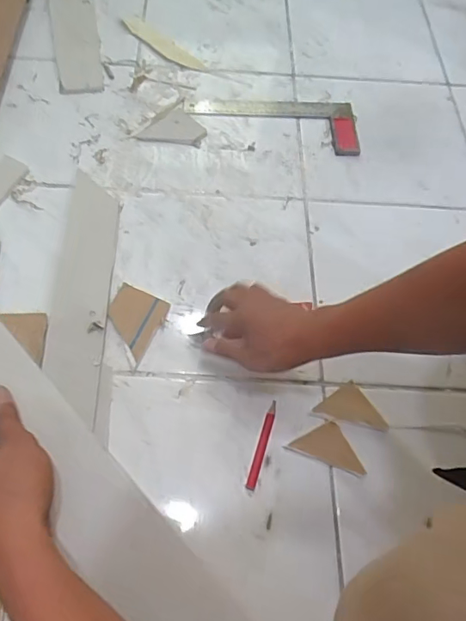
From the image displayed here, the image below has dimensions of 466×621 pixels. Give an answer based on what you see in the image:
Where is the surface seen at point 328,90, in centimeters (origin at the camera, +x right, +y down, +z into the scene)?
(17.4, -40.1, 90.0)

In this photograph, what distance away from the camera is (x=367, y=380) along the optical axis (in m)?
0.680

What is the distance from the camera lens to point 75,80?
0.838 meters

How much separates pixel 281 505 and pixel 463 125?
73.3cm

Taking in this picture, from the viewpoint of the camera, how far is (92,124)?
804mm

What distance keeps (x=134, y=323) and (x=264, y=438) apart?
218mm

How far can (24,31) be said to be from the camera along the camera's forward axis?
87.5cm

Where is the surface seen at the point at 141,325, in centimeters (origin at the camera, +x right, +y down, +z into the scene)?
(-12.2, 1.8, 66.4)

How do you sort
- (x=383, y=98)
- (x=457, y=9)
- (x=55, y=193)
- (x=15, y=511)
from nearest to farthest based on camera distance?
1. (x=15, y=511)
2. (x=55, y=193)
3. (x=383, y=98)
4. (x=457, y=9)

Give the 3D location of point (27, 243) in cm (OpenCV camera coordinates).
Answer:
(-29.5, -9.6, 69.6)

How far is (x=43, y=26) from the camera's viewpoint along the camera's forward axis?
883 millimetres

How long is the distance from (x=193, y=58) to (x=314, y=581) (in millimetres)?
839

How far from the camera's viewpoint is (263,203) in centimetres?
78.2

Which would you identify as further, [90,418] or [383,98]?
[383,98]

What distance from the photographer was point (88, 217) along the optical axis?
0.736m

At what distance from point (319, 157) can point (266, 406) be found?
0.426 m

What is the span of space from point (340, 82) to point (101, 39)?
0.452 meters

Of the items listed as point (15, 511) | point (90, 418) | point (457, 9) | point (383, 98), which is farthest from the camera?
point (457, 9)

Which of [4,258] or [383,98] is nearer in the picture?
[4,258]

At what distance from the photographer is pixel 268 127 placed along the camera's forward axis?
2.767 feet

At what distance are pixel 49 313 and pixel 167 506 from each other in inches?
10.98

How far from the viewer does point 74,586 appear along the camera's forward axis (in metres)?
0.327
